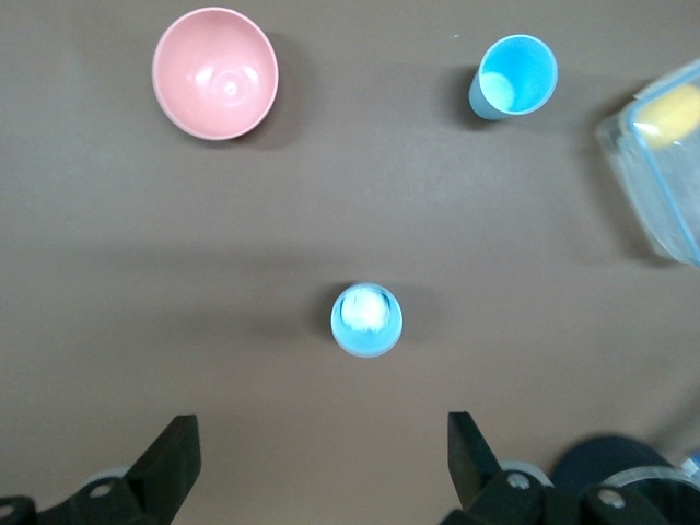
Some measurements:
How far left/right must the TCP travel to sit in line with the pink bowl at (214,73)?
left by 143 millimetres
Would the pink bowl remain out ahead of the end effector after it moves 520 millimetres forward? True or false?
false
